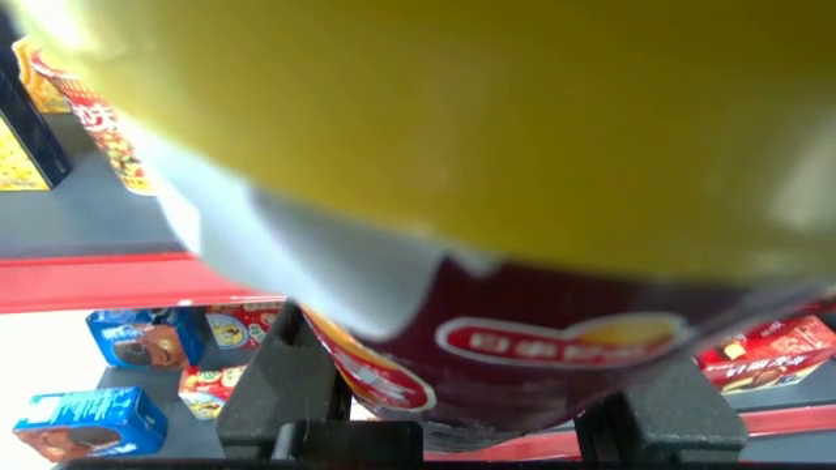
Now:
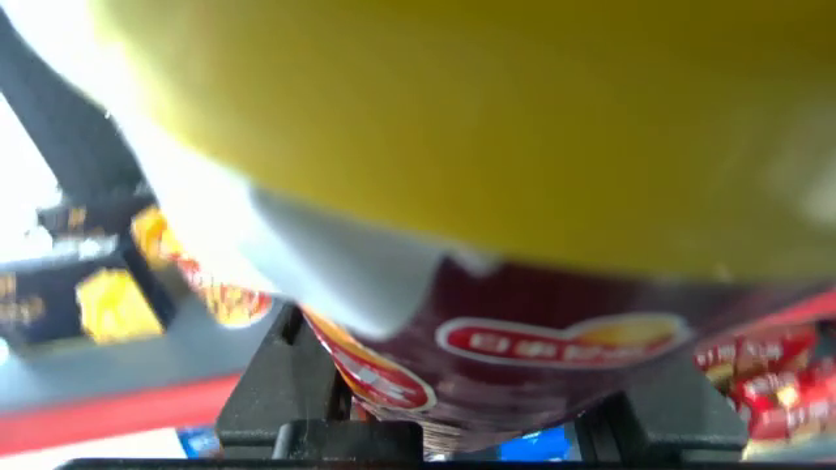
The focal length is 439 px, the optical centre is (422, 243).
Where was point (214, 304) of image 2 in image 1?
[123, 158]
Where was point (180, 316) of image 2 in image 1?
[80, 172]
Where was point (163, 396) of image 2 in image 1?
[42, 265]
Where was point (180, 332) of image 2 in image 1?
[78, 191]
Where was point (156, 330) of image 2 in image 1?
[42, 184]
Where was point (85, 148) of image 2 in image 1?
out of view
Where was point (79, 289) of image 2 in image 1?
out of view
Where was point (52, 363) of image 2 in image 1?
out of view
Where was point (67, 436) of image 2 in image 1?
out of view
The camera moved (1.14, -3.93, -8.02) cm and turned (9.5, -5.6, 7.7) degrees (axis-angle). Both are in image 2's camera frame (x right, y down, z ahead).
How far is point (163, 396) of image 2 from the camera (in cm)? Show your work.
In image 1: (42, 265)
Lens distortion: small
With the camera's turn undone = (42, 265) rotated by (-9.5, 5.6, -7.7) degrees = (112, 381)
Parallax in x = 112 - 163 = -51 px
Pixels from centre = 112 - 422 = -310 px
Depth = (focal length * move right - pixels from centre * move ahead) / parallax = (439 * 1.14 - (-310) * (-8.02)) / (-51) = (500.46 - 2486.2) / (-51) = -1985.74 / (-51) = 38.9 cm
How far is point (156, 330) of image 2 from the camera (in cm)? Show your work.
In image 1: (42, 184)
Lens distortion: small
With the camera's turn undone = (42, 184) rotated by (-9.5, 5.6, -7.7) degrees = (112, 303)
Parallax in x = 112 - 156 = -44 px
Pixels from centre = 112 - 422 = -310 px
Depth = (focal length * move right - pixels from centre * move ahead) / parallax = (439 * 1.14 - (-310) * (-8.02)) / (-44) = (500.46 - 2486.2) / (-44) = -1985.74 / (-44) = 45.1 cm
